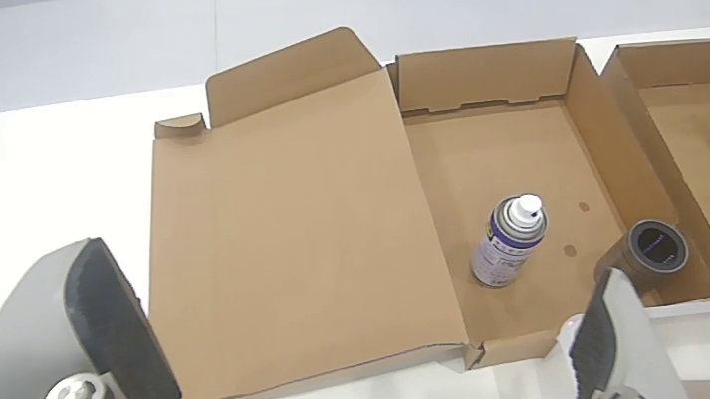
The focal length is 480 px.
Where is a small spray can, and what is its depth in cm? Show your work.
Pixel: (519, 223)
Endpoints: (487, 226), (531, 252)
Apparent size = √((531 − 487)² + (252 − 226)²) = 51 px
Physical size ≈ 4.0 cm
Distance from the camera = focal length × physical size / apparent size = 480 × 4.0 / 51 = 37.6 cm
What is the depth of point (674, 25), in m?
1.805
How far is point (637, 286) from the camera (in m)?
0.410
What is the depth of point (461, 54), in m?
0.509
